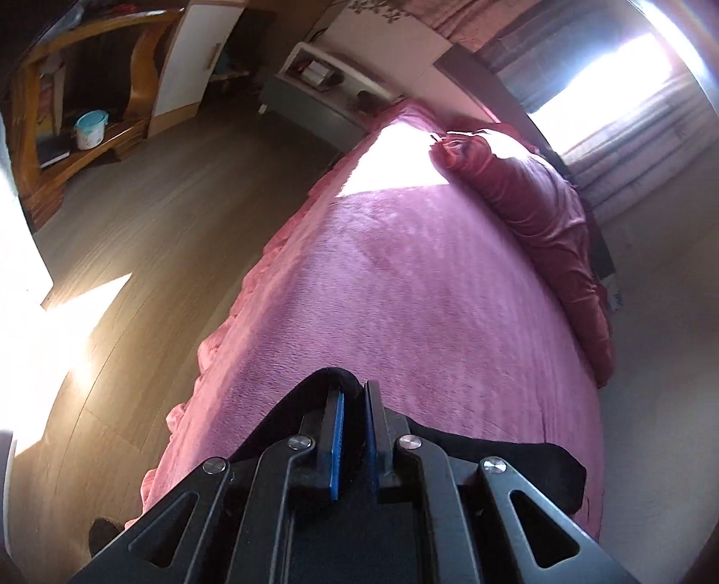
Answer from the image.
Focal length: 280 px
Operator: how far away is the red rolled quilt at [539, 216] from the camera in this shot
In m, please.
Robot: 0.685 m
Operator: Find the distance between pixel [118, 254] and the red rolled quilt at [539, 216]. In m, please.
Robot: 1.212 m
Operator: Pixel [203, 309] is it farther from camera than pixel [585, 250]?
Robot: nope
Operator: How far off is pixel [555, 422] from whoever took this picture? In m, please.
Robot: 0.444 m
